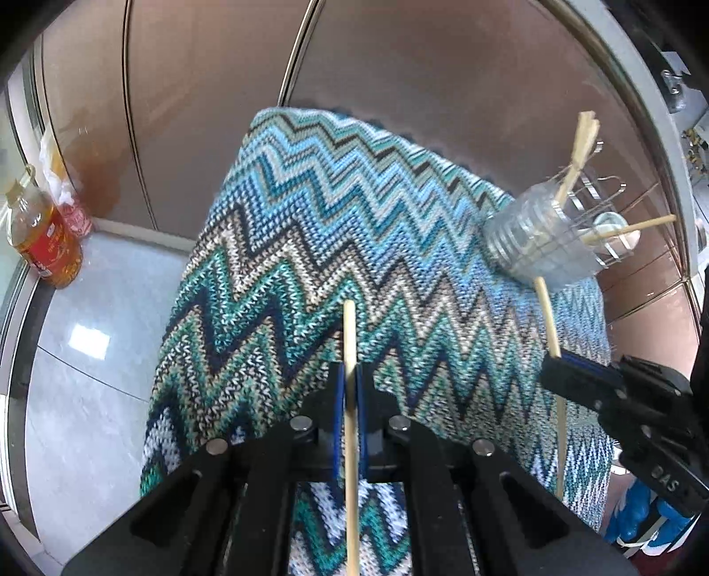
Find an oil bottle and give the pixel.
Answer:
(42,234)

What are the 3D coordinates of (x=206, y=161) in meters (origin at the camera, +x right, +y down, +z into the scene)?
(-0.227, -0.215, 0.343)

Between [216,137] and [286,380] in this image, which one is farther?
[216,137]

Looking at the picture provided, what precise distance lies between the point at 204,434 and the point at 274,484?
85 millimetres

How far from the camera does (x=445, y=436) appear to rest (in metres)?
0.160

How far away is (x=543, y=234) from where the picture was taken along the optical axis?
0.195 meters

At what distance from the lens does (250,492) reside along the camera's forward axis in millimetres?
50

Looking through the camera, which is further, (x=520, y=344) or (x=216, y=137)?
(x=216, y=137)

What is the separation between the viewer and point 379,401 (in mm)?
91

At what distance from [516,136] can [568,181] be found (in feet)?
0.464

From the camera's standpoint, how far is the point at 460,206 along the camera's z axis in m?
0.272

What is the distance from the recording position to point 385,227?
21.3 cm

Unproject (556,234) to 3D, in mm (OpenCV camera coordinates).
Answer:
(182, -57, 186)

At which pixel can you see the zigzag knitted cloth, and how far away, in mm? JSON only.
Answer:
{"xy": [309, 212], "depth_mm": 187}

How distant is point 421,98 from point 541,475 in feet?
1.386

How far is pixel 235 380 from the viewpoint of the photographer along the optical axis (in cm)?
13.1

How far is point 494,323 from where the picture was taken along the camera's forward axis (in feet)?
0.716

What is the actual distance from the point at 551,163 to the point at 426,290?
0.989ft

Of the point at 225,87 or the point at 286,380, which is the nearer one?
the point at 286,380

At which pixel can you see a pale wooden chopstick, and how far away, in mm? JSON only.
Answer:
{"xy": [349, 336], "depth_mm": 131}
